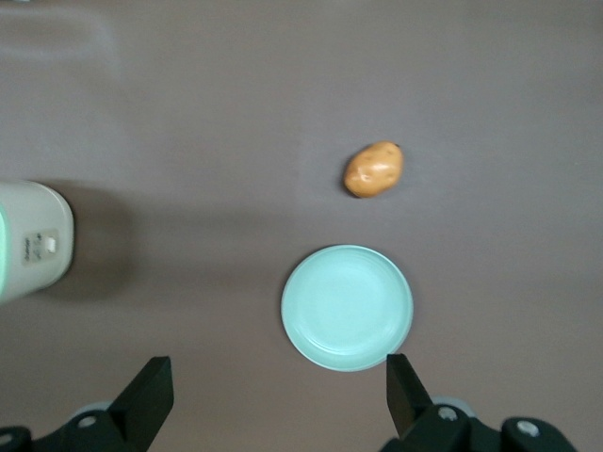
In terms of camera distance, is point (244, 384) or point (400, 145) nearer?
point (400, 145)

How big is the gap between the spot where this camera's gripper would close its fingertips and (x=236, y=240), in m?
0.425

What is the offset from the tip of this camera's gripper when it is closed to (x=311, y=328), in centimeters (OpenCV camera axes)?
(1.9, 10.6, 41.6)

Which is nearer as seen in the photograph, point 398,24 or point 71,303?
point 398,24

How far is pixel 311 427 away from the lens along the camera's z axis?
598 mm

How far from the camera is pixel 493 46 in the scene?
21.25 inches

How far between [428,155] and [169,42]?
0.426m

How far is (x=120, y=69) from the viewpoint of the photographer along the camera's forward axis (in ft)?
1.775

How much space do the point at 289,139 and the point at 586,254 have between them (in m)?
0.503

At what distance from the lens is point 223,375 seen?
0.588 metres

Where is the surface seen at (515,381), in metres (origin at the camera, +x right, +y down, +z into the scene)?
(0.346, 0.256, 0.592)

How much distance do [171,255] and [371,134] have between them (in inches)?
14.32

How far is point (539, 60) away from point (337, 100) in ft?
1.017

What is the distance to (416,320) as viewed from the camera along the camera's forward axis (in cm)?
58.1

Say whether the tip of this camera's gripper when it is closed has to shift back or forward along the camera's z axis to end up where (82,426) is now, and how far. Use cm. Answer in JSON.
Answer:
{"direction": "back", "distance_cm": 6.3}

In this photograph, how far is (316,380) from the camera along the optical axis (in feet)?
1.935

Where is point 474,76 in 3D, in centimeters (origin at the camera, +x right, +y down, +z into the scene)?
(25.5, -22.7, 54.4)

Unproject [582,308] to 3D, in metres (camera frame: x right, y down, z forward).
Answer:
(0.447, 0.132, 0.580)

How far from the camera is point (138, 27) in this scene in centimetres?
53.5

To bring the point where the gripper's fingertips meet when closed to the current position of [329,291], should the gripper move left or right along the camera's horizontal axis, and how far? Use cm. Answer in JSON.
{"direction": "right", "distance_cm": 4.6}

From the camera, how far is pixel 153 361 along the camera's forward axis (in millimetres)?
141

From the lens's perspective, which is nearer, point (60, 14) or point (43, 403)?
point (60, 14)

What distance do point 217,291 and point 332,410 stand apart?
272mm

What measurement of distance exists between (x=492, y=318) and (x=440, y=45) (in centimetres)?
43.4

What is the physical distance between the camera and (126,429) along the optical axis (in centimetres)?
10.4
